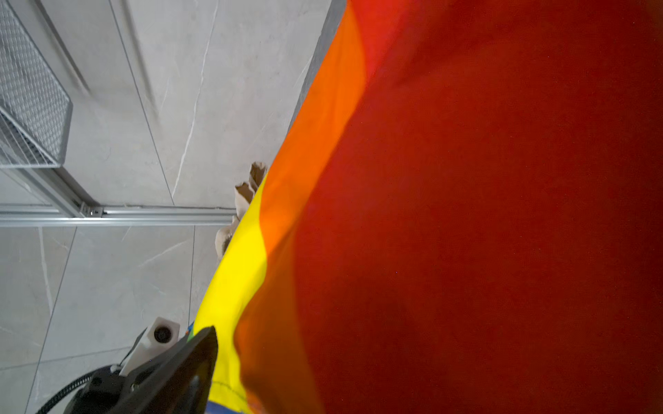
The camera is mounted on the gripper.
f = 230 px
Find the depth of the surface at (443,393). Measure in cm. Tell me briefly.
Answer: The range from the camera to the surface at (443,393) is 8.4 cm.
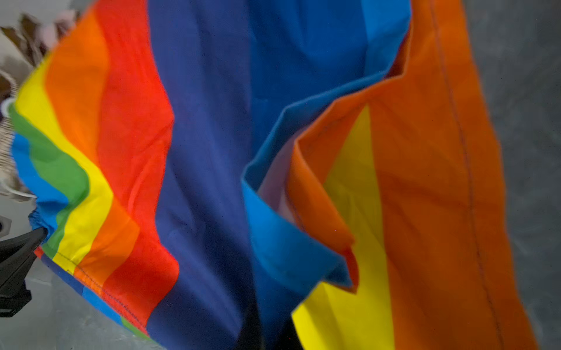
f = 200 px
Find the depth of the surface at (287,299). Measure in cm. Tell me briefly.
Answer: The range from the camera to the surface at (287,299) is 7.9 cm.
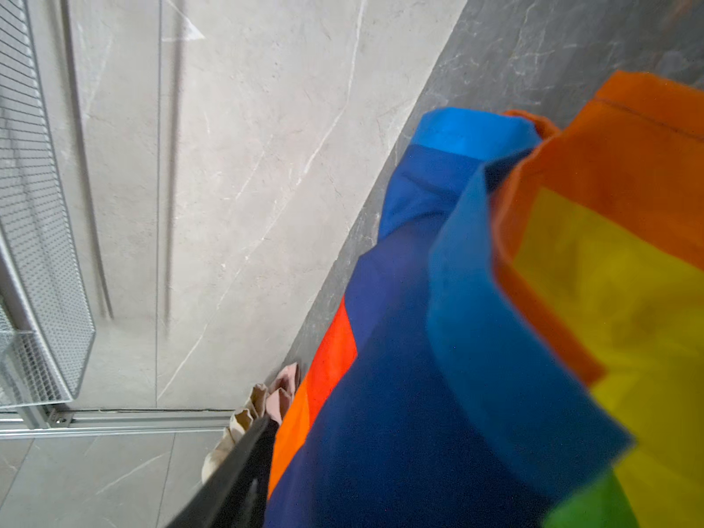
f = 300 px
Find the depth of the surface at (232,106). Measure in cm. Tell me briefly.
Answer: The range from the camera to the surface at (232,106) is 26.8 cm.
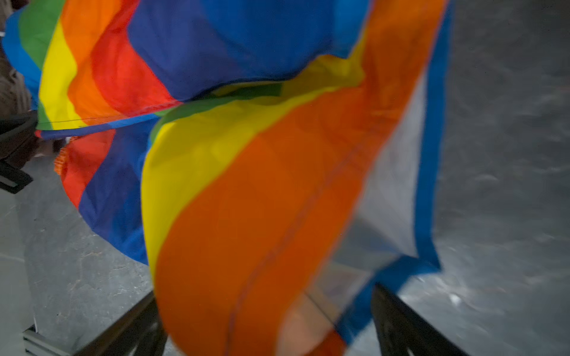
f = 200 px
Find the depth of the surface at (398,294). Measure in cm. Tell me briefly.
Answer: The range from the camera to the surface at (398,294) is 15.1 cm.
